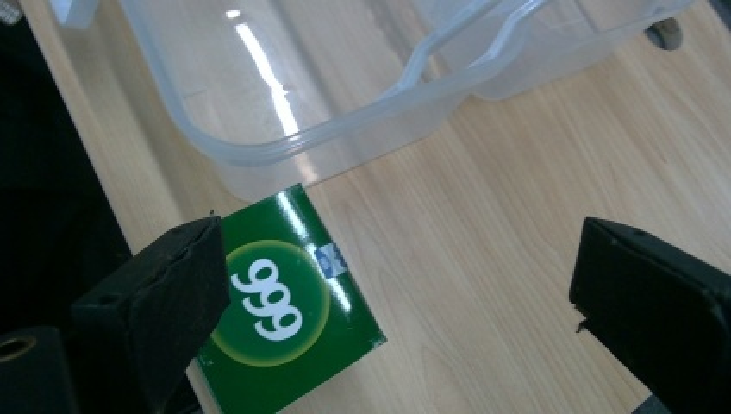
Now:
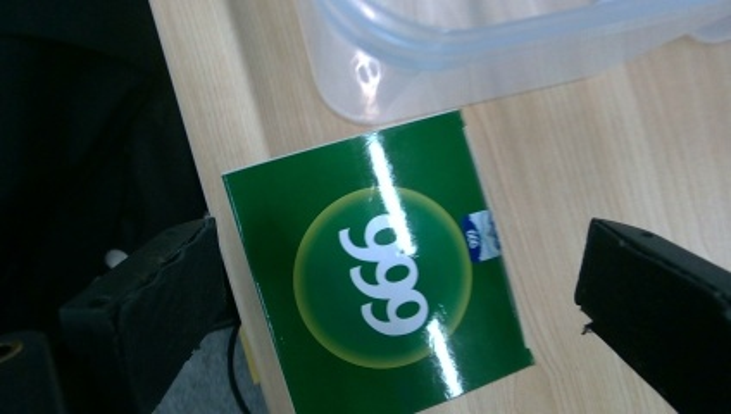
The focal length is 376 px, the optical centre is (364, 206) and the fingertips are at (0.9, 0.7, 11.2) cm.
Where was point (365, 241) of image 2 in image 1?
[250, 279]
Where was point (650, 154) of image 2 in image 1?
[485, 181]
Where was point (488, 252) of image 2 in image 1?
[337, 270]
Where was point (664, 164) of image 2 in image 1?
[497, 186]
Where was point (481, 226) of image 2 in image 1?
[329, 254]
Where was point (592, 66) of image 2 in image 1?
[424, 128]
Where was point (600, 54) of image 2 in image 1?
[428, 119]
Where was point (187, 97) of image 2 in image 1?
[121, 210]
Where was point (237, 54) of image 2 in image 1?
[157, 172]
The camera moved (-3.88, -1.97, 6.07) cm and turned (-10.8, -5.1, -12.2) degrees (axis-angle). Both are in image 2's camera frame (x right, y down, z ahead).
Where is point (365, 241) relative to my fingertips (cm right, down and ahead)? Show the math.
Same point in image 1: (250, 279)
Lens distortion: small
With the camera's turn undone = (250, 279) rotated by (10.8, 5.1, 12.2) degrees = (282, 186)
Shift in x = 282 − 365 = -83 px
Pixels from centre = 282 − 364 = -82 px
Depth = (focal length × move right − pixels from centre × move ahead) ÷ shift = (376 × (-3.88) − (-82) × 6.07) ÷ (-83) = (-1458.88 − (-497.74)) ÷ (-83) = -961.14 ÷ (-83) = 11.6 cm
Right of the camera = (x − centre x) × depth ÷ focal length = (365 − 364) × 11.6 ÷ 376 = 0.0 cm
Down from the camera = (y − centre y) × depth ÷ focal length = (241 − 206) × 11.6 ÷ 376 = 1.1 cm
Offset = (right, down, depth) − fingertips = (0.0, 1.1, 11.6) − (0.9, 0.7, 11.2) = (-0.9, 0.4, 0.4) cm
If I closed now, would that point be between the fingertips? yes
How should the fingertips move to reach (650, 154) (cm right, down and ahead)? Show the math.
Same point in image 1: (485, 181)
Lens distortion: small
With the camera's turn undone = (485, 181) rotated by (10.8, 5.1, 12.2) degrees = (537, 138)
Shift in x = 537 − 650 = -113 px
Pixels from centre = 537 − 364 = 173 px
Depth = (focal length × move right − pixels from centre × move ahead) ÷ shift = (376 × (-3.88) − 173 × 6.07) ÷ (-113) = (-1458.88 − 1050.11) ÷ (-113) = -2508.99 ÷ (-113) = 22.2 cm
Right of the camera ≈ 17.1 cm
Down from the camera ≈ -3.1 cm
Offset = (right, down, depth) − fingertips = (17.1, -3.1, 22.2) − (0.9, 0.7, 11.2) = (16.2, -3.8, 11.0) cm
If I closed now, would that point be between the fingertips? no
